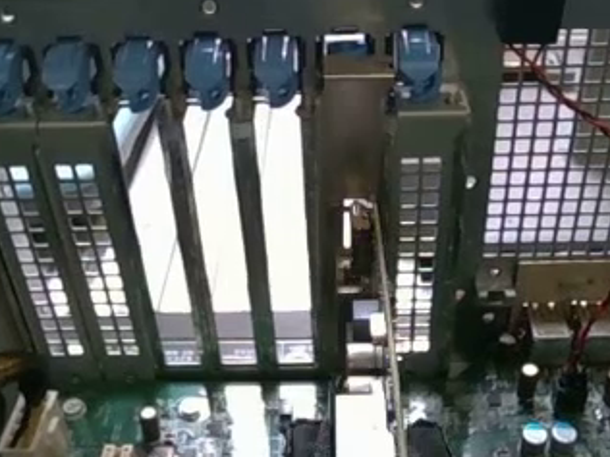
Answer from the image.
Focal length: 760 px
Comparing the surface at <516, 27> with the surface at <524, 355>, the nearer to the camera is the surface at <516, 27>.
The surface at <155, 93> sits 214 millimetres from the camera.
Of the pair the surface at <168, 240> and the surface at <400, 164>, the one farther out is the surface at <168, 240>.
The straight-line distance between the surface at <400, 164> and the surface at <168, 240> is 172 millimetres.
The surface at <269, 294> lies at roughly 259 millimetres from the camera.
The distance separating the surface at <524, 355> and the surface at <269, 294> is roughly 96 millimetres.
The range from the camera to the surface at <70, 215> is 236 millimetres.
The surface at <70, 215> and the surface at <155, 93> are 50 millimetres apart.
